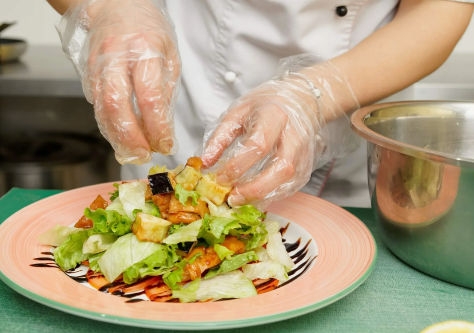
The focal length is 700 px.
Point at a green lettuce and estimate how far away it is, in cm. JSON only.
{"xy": [125, 255], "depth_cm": 56.0}
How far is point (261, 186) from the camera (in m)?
0.60
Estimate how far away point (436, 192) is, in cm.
54.7
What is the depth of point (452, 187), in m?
0.54
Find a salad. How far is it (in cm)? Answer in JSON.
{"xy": [174, 240], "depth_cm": 57.3}
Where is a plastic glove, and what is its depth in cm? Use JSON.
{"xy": [282, 132], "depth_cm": 63.1}
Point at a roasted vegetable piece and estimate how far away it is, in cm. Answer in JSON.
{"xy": [149, 227], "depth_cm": 57.3}
